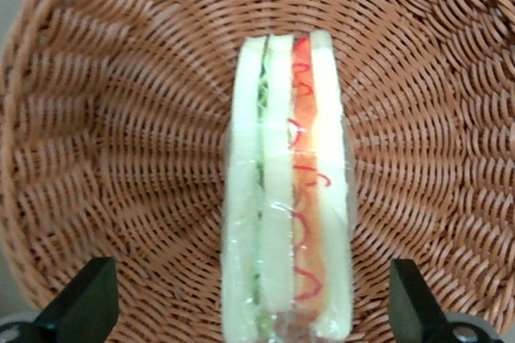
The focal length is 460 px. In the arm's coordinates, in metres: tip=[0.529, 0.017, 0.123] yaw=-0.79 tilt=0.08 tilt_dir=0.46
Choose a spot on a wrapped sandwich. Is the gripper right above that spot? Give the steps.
Wrapped sandwich: at (288, 207)
Where the gripper would land: (257, 256)
Gap right in the image ≈ 0.012 m
Gap up in the image ≈ 0.015 m
Image right, in the arm's axes = (cos(yaw), sin(yaw)) = (cos(-0.79), sin(-0.79)) = (0.704, -0.710)
Image up, in the arm's axes = (-sin(yaw), cos(yaw)) = (0.710, 0.704)
Move = gap right · image right + gap up · image up = 0.012 · (0.704, -0.710) + 0.015 · (0.710, 0.704) = (0.019, 0.002) m
New position = tip + move = (0.529, 0.017) + (0.019, 0.002) = (0.548, 0.019) m
Distance to move = √(0.019² + 0.002²) = 0.019 m
Lined up (within 0.02 m)? 0.019 < 0.02, so yes
